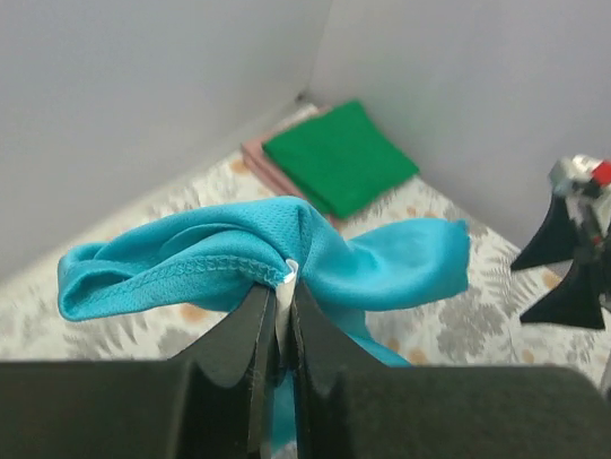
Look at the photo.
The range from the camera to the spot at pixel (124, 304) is 13.5 centimetres.
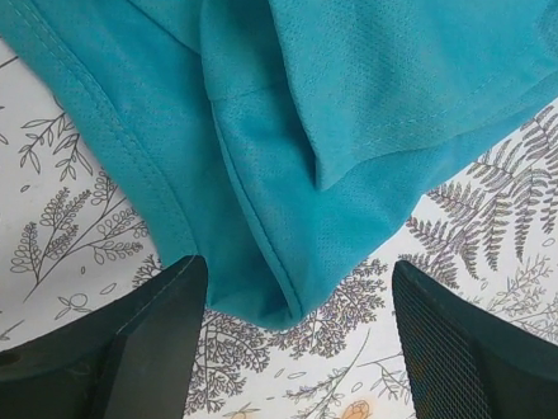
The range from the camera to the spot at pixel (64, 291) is 17.8 centimetres.
